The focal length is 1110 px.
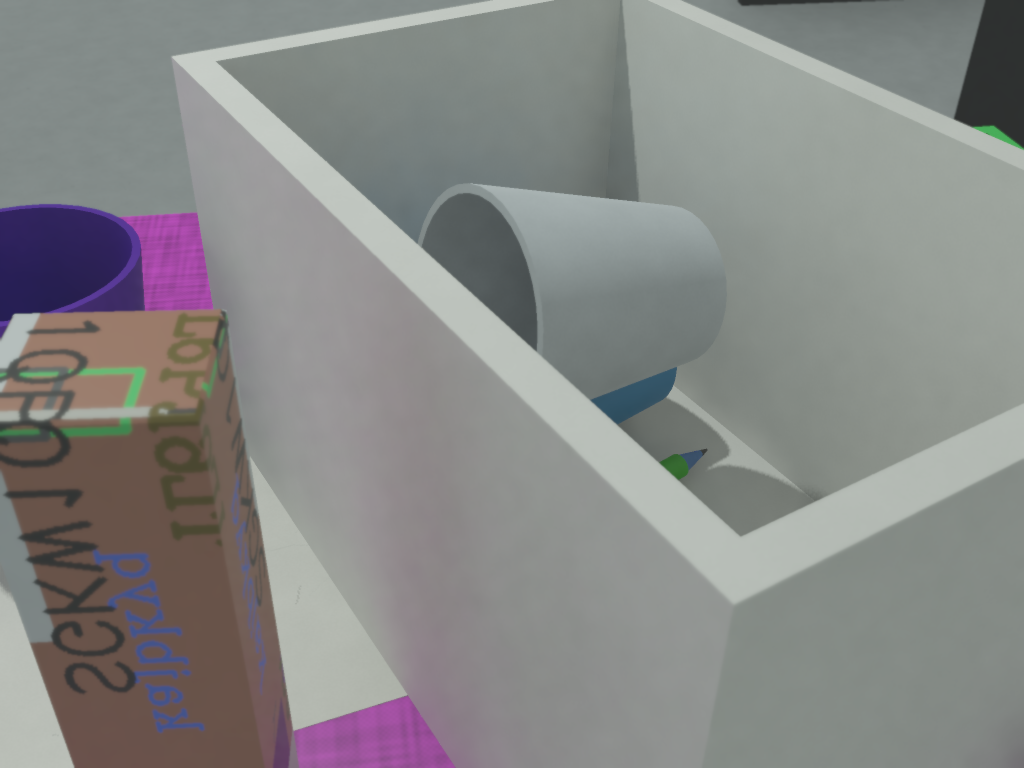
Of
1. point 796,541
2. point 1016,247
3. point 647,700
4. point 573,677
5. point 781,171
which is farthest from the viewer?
point 781,171

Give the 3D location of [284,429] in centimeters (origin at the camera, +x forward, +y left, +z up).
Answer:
(41.5, 8.5, -1.7)

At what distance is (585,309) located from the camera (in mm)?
340

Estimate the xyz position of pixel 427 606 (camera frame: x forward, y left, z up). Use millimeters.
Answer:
(332, 25, -66)

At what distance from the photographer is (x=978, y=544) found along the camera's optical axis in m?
0.23

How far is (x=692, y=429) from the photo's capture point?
0.50 meters

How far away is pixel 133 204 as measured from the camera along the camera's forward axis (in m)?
2.34

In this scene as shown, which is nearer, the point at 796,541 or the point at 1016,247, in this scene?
the point at 796,541

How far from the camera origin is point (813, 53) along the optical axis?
3.15 m

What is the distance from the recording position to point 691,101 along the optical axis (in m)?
0.45

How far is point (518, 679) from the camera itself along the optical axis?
0.938 ft

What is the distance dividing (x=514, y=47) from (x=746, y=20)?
315.6cm

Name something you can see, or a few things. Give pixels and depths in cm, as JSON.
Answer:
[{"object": "cup", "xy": [586, 276], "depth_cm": 34.1}]

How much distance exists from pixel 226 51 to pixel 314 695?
229 mm

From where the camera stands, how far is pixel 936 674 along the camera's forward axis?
25.9cm

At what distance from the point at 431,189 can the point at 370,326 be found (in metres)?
0.18

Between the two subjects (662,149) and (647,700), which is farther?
(662,149)

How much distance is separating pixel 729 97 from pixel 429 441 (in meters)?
0.22
